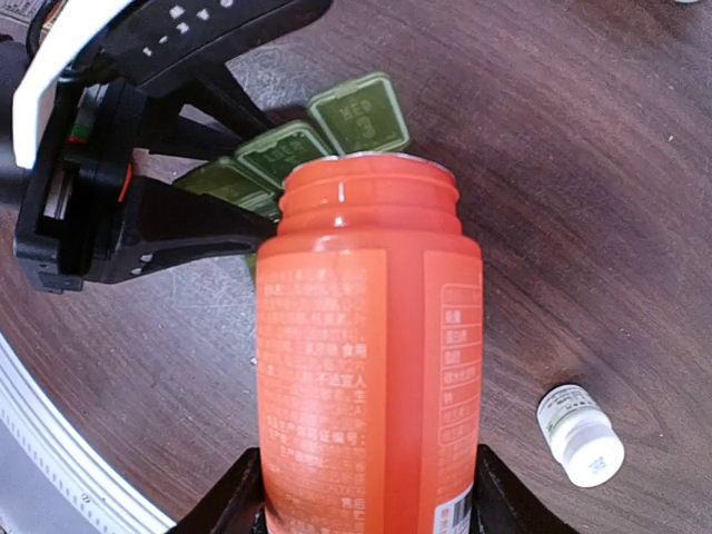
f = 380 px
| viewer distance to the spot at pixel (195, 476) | 216 mm. |
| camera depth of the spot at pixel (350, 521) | 60 mm. |
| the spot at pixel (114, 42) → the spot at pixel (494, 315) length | 170 mm. |
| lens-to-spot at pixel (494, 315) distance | 167 mm. |
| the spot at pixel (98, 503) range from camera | 248 mm. |
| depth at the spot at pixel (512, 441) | 172 mm. |
